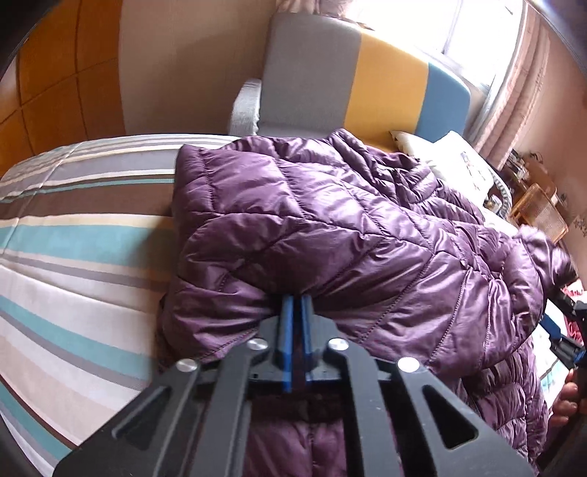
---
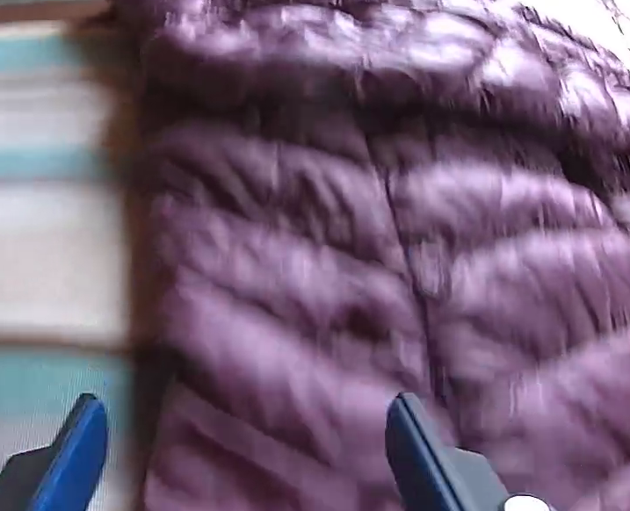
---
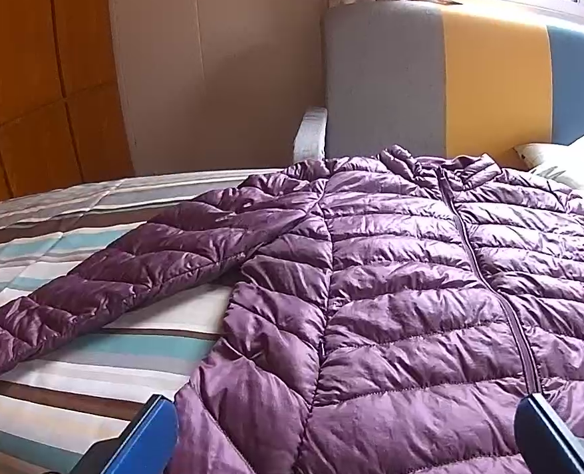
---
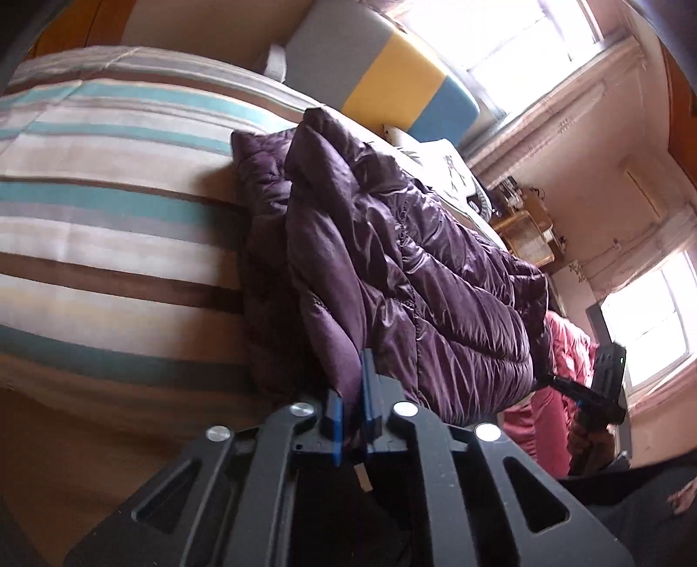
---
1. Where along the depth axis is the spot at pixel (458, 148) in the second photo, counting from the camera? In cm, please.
21 cm
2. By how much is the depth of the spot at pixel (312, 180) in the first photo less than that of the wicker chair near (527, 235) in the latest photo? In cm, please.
137 cm
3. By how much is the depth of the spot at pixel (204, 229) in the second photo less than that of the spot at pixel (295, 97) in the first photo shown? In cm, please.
59 cm
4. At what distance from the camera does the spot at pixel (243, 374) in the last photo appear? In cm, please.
14 cm
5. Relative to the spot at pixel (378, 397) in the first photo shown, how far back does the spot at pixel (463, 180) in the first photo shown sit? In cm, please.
52 cm
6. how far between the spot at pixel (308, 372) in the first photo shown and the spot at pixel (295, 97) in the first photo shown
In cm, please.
92 cm
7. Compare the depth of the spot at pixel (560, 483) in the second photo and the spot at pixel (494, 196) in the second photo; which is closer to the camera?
the spot at pixel (560, 483) in the second photo
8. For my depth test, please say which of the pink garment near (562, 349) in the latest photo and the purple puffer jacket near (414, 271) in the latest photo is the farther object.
the pink garment
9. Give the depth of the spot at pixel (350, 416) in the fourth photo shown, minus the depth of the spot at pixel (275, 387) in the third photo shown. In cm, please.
-14 cm
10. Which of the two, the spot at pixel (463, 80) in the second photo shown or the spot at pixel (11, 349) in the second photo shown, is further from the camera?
the spot at pixel (463, 80) in the second photo shown
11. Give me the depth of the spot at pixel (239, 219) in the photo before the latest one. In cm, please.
43 cm
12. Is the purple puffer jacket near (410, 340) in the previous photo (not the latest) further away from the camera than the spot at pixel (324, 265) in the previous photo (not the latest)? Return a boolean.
false
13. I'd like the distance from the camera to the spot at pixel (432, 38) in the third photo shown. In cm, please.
109 cm
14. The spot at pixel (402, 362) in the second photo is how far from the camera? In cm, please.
14 cm
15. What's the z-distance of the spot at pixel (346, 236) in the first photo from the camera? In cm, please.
12 cm
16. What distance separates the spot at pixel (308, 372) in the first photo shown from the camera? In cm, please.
7 cm
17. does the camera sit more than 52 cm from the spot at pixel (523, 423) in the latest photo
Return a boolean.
true
